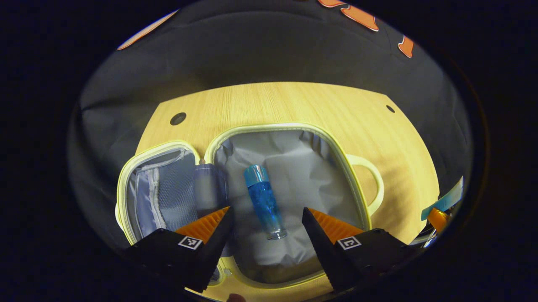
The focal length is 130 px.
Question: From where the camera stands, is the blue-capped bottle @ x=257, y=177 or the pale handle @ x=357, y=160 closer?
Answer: the blue-capped bottle

